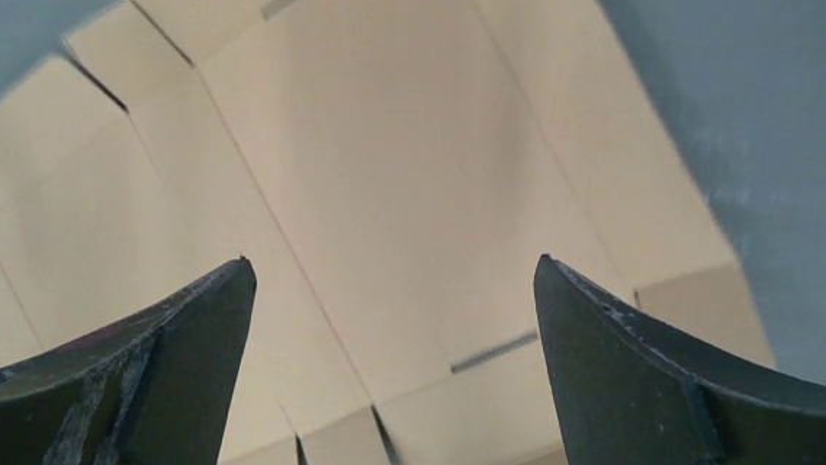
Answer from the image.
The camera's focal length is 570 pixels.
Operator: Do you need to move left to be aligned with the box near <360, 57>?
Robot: Yes
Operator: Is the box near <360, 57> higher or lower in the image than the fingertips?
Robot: Higher
